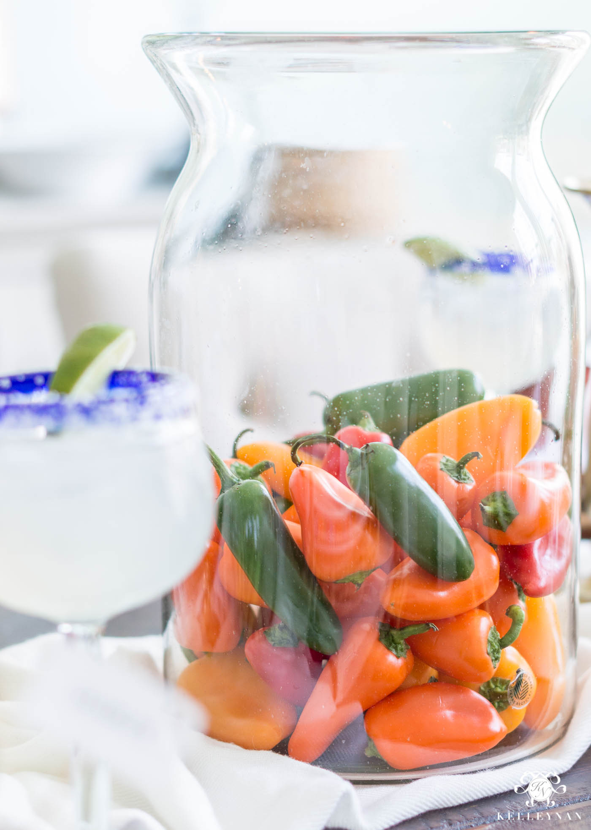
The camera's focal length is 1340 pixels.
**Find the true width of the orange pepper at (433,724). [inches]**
Roughly 1.3 in.

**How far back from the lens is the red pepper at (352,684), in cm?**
Roughly 56.9 cm.

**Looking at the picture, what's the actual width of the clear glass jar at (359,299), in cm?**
Roughly 18.8 cm.

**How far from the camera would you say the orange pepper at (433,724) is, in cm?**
Roughly 56.8 cm.

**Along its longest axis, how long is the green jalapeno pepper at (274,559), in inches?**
Roughly 4.0 in.

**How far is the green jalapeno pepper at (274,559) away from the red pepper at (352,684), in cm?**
Roughly 6.2 cm.

